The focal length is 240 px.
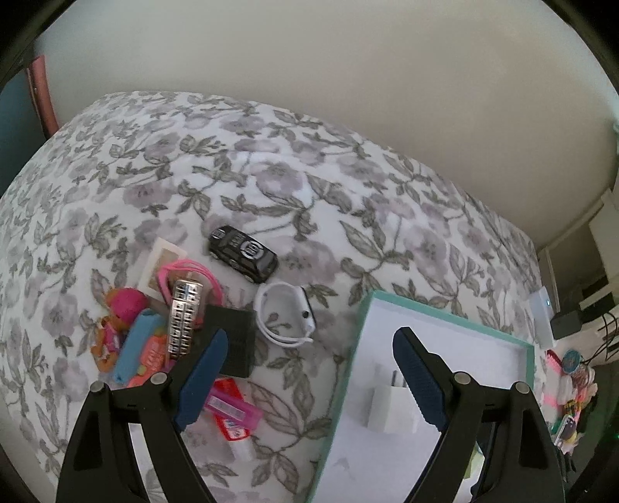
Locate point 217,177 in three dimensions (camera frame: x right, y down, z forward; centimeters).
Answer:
(-11.1, -10.7, 26.0)

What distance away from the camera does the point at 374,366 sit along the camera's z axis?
0.659 feet

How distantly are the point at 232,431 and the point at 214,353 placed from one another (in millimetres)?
102

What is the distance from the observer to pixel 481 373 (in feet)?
0.696

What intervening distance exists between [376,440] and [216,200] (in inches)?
11.88

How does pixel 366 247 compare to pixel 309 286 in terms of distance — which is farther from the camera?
pixel 366 247

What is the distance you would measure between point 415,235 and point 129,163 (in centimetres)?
42.5

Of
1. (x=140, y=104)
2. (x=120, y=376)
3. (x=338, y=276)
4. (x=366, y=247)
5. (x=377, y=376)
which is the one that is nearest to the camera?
(x=120, y=376)

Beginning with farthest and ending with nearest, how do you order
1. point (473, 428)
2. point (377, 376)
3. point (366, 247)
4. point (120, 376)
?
point (366, 247) → point (377, 376) → point (120, 376) → point (473, 428)

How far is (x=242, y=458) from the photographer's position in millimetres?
136

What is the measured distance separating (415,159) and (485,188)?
0.568 ft

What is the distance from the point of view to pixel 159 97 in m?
0.365

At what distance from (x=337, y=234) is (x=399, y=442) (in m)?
0.231

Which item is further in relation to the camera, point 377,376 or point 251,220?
point 251,220

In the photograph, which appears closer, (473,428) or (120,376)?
(473,428)

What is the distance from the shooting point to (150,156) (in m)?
0.274

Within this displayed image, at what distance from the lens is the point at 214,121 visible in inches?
13.05

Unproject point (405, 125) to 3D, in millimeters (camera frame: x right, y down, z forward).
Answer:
(181, -260, 361)

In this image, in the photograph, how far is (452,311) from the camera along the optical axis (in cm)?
24.8

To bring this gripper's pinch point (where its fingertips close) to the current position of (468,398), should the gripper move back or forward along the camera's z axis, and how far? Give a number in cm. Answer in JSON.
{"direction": "back", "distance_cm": 7.4}

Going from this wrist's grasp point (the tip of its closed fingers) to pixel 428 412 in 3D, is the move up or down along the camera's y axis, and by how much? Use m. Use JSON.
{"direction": "down", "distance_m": 0.020}

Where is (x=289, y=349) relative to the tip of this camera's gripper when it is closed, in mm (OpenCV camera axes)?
(-16, 39, 68)

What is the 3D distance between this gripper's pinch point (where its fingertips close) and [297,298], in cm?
6.1

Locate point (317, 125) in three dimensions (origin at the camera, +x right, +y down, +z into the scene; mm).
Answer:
(16, -244, 365)

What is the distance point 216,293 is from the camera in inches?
7.55

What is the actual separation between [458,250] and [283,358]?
10.31 inches

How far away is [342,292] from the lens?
233 mm
